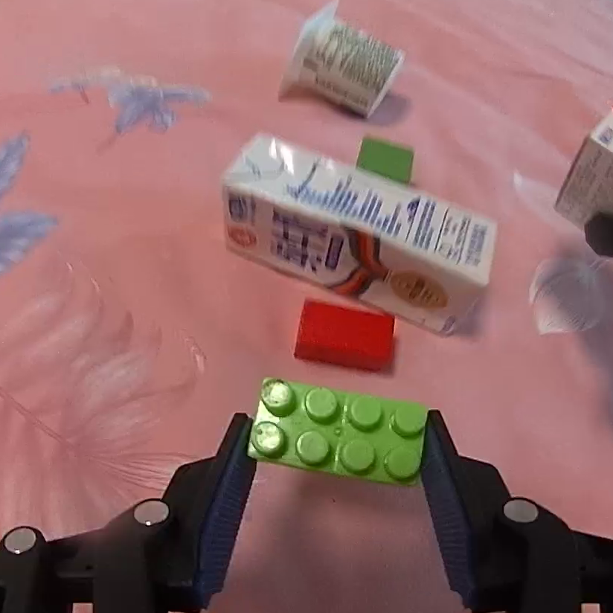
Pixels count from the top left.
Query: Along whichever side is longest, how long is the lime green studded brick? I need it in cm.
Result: 4.1 cm
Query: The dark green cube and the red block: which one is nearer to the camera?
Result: The red block
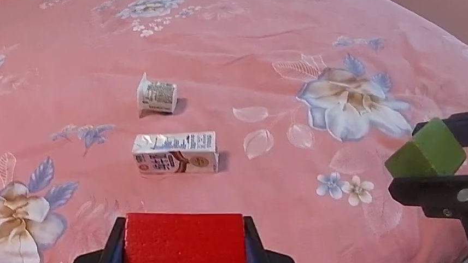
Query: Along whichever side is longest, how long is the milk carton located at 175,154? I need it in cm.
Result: 12.1 cm
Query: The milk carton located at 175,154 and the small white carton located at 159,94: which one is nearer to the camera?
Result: The milk carton
